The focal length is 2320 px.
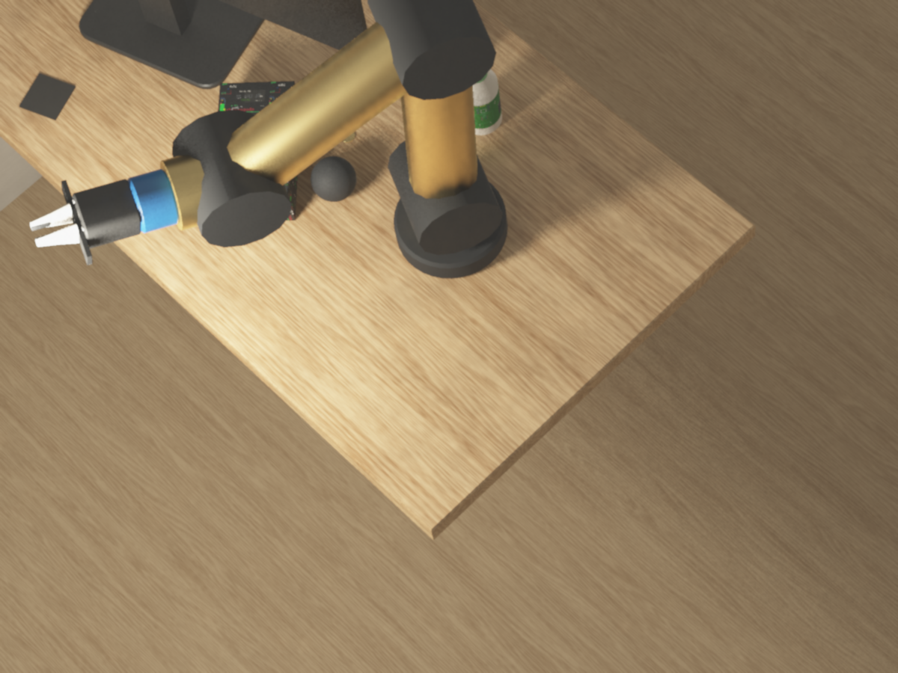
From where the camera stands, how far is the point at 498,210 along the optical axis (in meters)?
2.74

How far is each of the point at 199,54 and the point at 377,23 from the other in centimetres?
58.0

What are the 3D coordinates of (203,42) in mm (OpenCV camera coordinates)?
(-316, -379, 3001)

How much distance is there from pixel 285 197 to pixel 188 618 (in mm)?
1106

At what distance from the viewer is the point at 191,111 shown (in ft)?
9.74

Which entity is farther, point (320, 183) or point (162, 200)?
point (320, 183)

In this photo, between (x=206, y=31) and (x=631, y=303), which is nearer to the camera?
(x=631, y=303)

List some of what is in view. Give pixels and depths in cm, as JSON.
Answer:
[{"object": "tile", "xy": [47, 96], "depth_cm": 299.4}]

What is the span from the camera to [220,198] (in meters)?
2.53

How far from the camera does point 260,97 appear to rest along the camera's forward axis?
9.494ft

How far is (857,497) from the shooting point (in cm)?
346.9

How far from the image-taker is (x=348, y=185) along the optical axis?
9.362 ft

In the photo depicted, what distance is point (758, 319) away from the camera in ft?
11.86

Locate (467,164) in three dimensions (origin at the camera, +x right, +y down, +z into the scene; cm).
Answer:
(2.1, -19.8, 266.5)

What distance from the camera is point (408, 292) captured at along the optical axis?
2825mm

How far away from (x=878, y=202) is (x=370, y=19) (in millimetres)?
1056

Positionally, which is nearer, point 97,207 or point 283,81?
point 97,207

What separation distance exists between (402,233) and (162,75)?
0.41m
